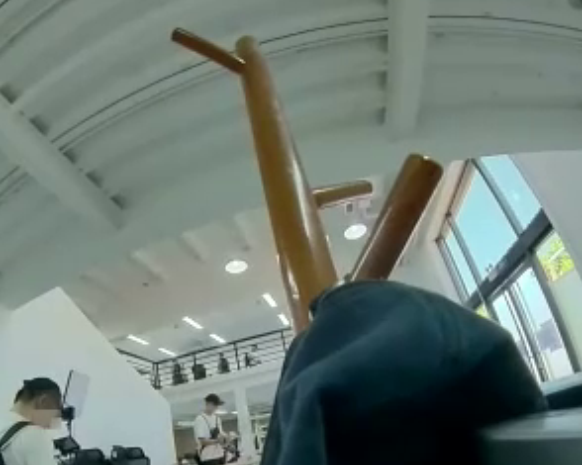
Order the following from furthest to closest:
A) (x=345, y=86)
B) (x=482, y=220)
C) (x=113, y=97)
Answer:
1. (x=482, y=220)
2. (x=345, y=86)
3. (x=113, y=97)

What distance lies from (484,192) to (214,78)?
4.580m

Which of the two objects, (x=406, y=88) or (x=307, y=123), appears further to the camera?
(x=307, y=123)

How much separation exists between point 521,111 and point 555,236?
2.273m

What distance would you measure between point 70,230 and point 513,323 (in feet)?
18.764

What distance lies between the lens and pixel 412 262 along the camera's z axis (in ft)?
22.375

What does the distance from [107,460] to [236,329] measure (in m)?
4.127

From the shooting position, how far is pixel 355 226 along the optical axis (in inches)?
244.87

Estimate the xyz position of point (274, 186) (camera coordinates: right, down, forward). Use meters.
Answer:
(-0.011, -0.030, 0.206)

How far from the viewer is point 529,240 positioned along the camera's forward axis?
11.358 ft

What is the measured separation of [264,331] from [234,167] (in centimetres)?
506.4

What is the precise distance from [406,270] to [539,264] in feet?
11.688

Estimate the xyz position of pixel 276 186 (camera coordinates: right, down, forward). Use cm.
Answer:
(-1.0, -3.0, 20.5)

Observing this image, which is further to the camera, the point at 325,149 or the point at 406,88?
the point at 325,149

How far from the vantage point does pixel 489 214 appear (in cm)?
442.6

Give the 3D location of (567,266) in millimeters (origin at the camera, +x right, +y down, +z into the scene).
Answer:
(3382, 156, 2908)

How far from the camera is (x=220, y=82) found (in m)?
1.577

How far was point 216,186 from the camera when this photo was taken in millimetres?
1914

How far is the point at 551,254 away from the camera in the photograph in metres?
3.191

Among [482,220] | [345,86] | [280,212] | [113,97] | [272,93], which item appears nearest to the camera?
[280,212]

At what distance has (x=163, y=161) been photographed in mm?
1854

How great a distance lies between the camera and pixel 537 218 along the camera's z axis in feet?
10.761
